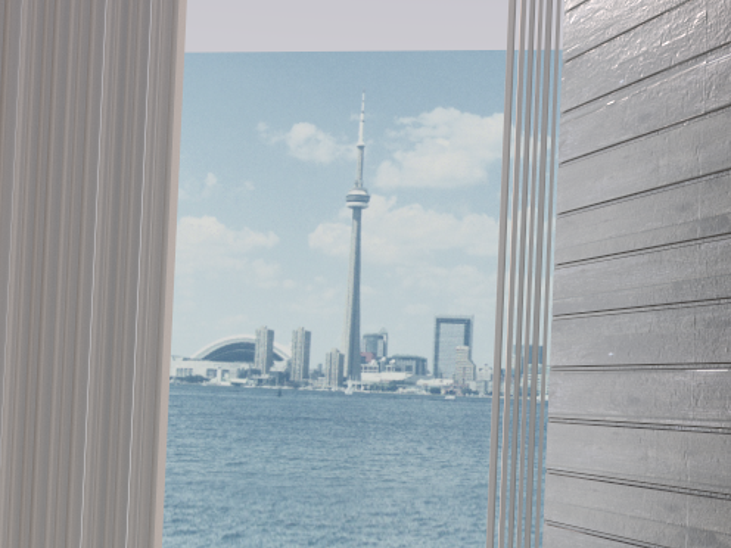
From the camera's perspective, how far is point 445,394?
32.6 metres

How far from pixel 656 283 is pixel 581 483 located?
0.54 m

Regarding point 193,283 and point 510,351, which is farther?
point 193,283

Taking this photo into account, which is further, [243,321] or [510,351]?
[243,321]

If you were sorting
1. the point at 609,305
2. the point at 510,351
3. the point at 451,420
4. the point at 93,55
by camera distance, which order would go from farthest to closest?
the point at 451,420
the point at 510,351
the point at 93,55
the point at 609,305

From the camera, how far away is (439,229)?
1301 inches

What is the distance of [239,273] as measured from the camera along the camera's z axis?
34.0m

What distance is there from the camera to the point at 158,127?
3.42 meters

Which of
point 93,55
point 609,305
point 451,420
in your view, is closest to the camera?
point 609,305

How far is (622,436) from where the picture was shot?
2854 millimetres

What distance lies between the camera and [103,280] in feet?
11.0

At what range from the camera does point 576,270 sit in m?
3.13

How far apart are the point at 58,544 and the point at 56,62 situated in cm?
121

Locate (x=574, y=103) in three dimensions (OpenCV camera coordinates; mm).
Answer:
(507, -412, 3211)

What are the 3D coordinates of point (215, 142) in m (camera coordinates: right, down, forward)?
(-3.89, -3.41, 34.46)

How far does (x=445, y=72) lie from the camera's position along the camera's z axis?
110ft

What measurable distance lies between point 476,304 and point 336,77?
689 cm

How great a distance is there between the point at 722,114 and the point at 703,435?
0.63 meters

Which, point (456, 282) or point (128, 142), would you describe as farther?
point (456, 282)

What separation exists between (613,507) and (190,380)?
1244 inches

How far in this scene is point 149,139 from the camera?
3.41 metres

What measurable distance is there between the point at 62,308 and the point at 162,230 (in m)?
0.33

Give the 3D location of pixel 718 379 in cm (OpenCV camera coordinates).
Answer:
(69, 20, 252)
